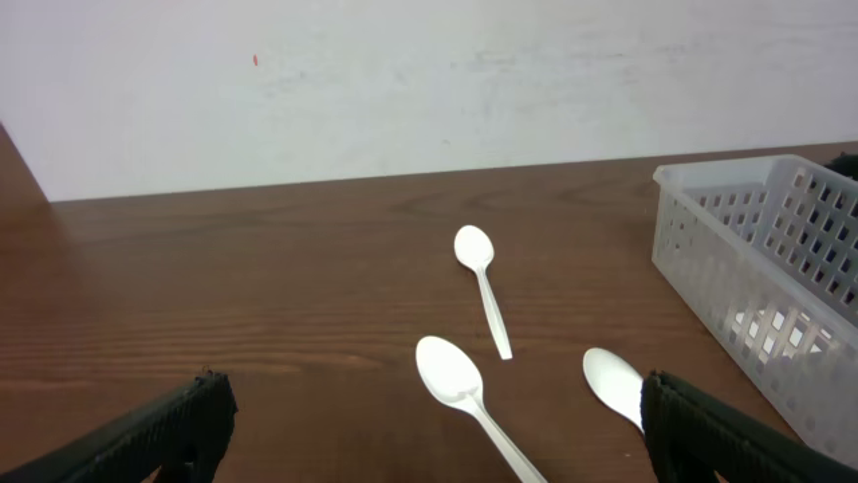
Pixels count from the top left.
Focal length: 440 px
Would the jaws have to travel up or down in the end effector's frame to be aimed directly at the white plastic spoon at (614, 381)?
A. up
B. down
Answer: B
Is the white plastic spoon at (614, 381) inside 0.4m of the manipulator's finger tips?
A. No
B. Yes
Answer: B
